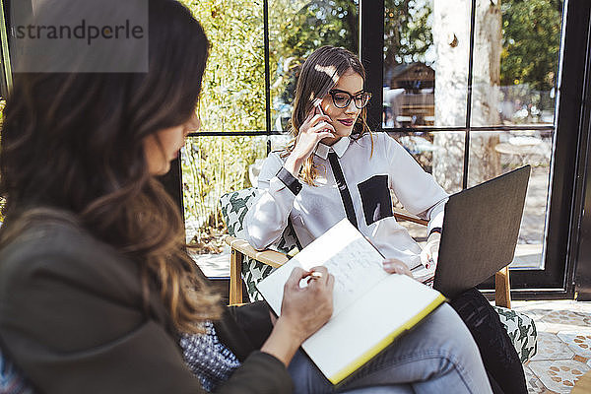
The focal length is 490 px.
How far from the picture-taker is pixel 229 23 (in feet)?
7.68

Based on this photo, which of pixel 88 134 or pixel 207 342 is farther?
pixel 207 342

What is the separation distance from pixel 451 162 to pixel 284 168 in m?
1.23

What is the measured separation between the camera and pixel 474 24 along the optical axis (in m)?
2.40

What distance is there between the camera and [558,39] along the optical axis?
244 centimetres

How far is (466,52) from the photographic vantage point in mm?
2430

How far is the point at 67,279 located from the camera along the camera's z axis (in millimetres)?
615

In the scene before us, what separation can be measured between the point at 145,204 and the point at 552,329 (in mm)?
2274

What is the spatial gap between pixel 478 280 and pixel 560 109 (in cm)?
146

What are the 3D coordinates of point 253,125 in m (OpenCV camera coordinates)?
(-0.21, -0.35, 2.43)

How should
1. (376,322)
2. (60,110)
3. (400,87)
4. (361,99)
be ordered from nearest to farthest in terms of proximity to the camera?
(60,110) → (376,322) → (361,99) → (400,87)

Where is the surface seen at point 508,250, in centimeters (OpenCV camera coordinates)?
(66, 17, 151)

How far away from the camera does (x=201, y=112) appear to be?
2410 mm

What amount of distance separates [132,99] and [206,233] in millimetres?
1930

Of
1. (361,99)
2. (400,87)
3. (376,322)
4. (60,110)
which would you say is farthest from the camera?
(400,87)

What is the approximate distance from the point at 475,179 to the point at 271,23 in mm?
1337

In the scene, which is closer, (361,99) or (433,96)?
(361,99)

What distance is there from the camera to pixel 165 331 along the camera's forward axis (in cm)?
76

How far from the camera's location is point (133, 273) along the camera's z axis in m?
0.71

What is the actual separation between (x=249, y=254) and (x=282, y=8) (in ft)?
4.14

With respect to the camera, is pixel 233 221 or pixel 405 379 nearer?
pixel 405 379

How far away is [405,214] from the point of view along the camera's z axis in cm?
200

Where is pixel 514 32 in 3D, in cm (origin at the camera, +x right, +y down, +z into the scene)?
(111, -83, 248)
